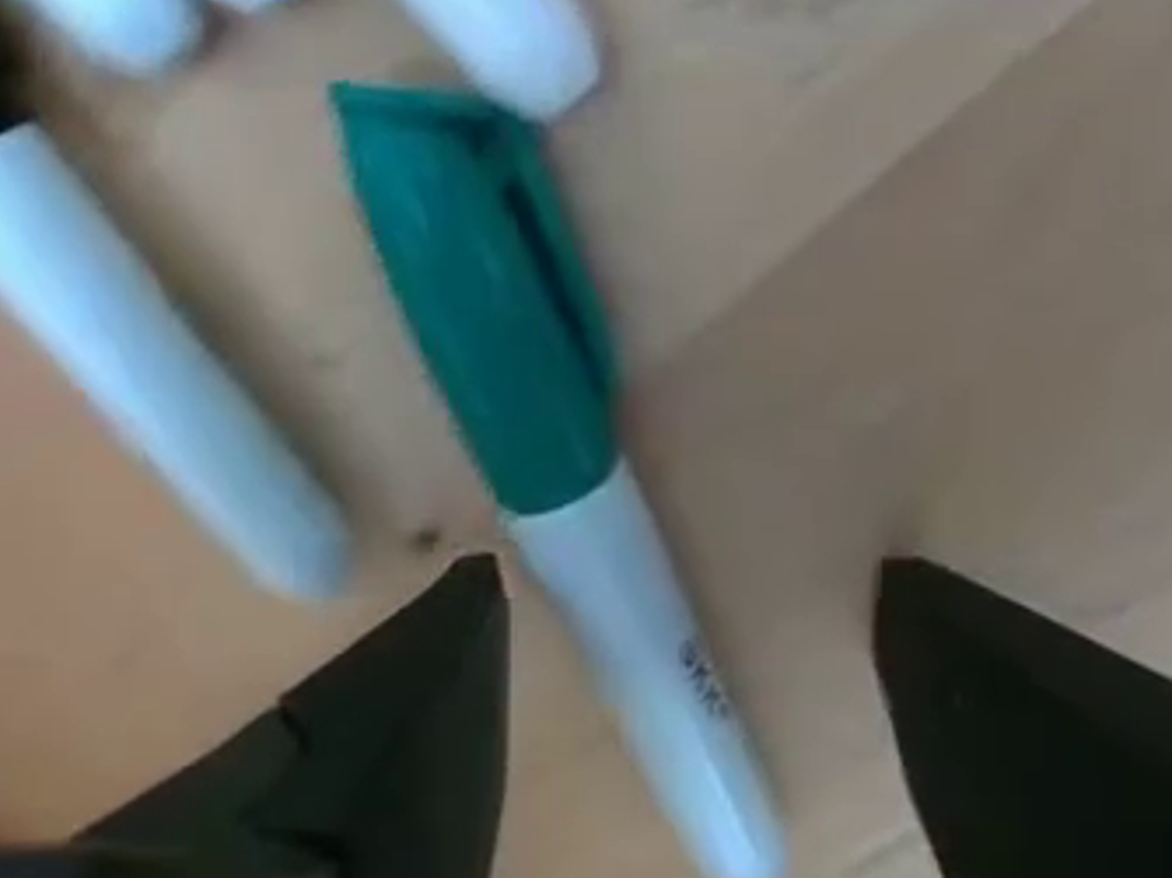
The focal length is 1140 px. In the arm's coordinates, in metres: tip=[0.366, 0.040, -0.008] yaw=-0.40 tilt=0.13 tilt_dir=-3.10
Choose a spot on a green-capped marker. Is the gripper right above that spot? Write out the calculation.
Green-capped marker: at (568, 473)
Spot straight below the gripper: (688, 598)
Gap right in the image ≈ -0.010 m
Gap up in the image ≈ 0.016 m
Image right, in the arm's axes = (cos(yaw), sin(yaw)) = (cos(-0.40), sin(-0.40)) = (0.921, -0.389)
Image up, in the arm's axes = (-sin(yaw), cos(yaw)) = (0.389, 0.921)
Move = gap right * image right + gap up * image up = -0.010 * (0.921, -0.389) + 0.016 * (0.389, 0.921) = (-0.003, 0.019) m
Target = tip + move = (0.366, 0.040) + (-0.003, 0.019) = (0.363, 0.059) m
Length of the move = sqrt((-0.003)^2 + 0.019^2) = 0.019 m
Lined up (within 0.02 m)? 0.019 < 0.02, so yes
